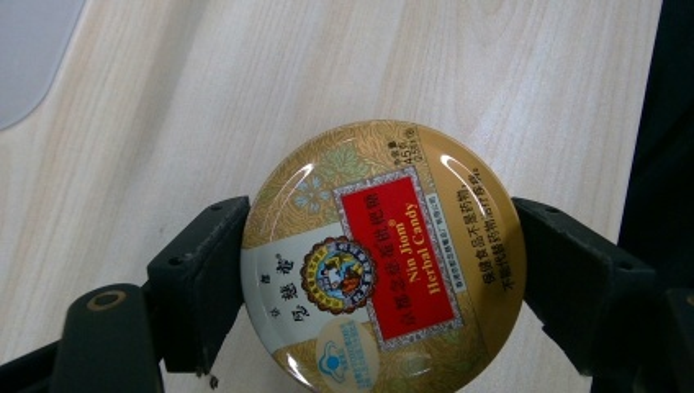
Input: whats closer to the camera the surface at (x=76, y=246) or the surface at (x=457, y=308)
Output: The surface at (x=457, y=308).
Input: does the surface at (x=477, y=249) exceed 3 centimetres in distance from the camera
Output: Yes.
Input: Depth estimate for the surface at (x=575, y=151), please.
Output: 14.3 centimetres.
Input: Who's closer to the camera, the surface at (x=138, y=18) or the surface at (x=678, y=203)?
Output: The surface at (x=138, y=18).
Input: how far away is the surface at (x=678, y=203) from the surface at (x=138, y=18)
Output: 31.3 centimetres.
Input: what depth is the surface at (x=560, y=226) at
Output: 7.9 centimetres.
